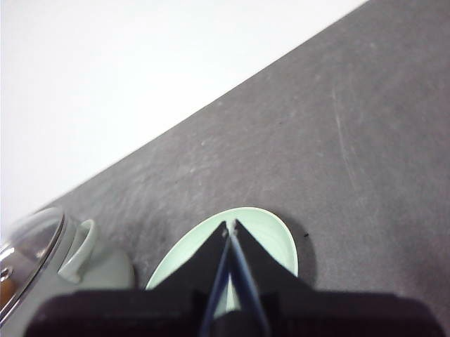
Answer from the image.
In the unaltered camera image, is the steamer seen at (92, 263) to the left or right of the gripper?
left
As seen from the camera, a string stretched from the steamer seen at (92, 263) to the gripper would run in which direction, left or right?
right
